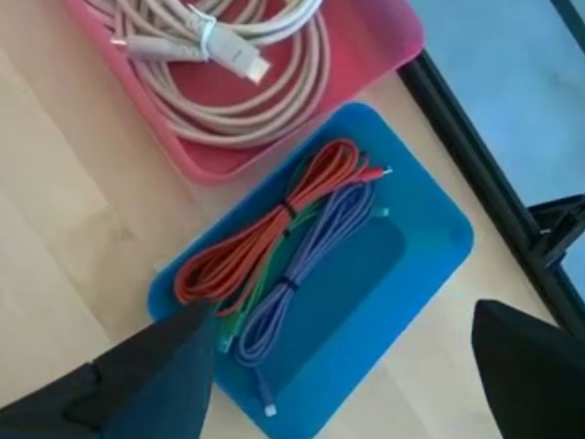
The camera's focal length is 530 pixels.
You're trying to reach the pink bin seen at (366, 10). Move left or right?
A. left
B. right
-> B. right
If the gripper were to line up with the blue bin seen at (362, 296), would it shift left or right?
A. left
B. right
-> B. right
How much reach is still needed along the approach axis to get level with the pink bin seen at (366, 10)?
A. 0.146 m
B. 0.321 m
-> B. 0.321 m
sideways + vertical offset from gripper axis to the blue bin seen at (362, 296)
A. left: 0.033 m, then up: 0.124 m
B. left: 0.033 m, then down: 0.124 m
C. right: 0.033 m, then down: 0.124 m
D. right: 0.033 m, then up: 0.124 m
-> C. right: 0.033 m, then down: 0.124 m
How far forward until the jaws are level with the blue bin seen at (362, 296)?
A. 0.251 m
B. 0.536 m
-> A. 0.251 m
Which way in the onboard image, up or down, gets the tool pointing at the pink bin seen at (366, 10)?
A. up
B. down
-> A. up
